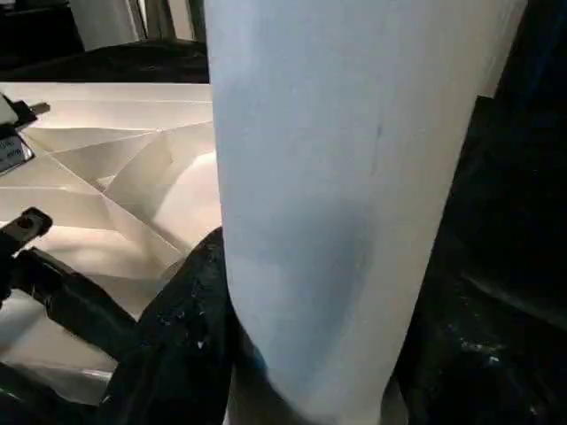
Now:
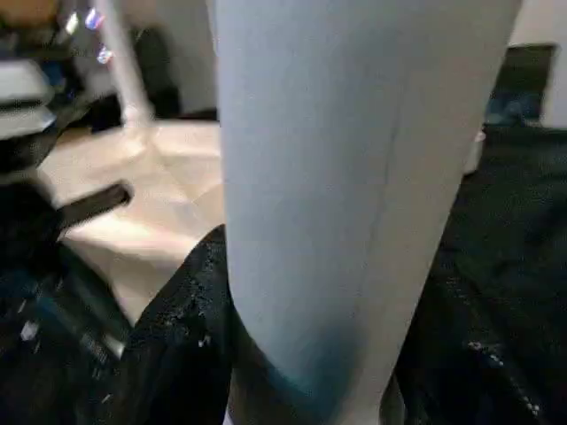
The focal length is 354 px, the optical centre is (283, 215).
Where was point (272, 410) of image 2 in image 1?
on the gripper
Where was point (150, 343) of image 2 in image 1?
on the gripper
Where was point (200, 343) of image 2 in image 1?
on the gripper
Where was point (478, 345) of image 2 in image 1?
on the gripper
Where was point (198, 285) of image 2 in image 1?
on the gripper
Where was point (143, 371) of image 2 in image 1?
on the gripper
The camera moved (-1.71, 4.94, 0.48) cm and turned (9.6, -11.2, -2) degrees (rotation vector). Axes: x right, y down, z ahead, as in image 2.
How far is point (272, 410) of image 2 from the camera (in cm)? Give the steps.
Match in image 1: it moves with the camera, so can't triangulate
Depth ≈ 7.3 cm
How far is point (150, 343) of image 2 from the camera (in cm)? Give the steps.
Match in image 1: it moves with the camera, so can't triangulate
Depth ≈ 5.7 cm
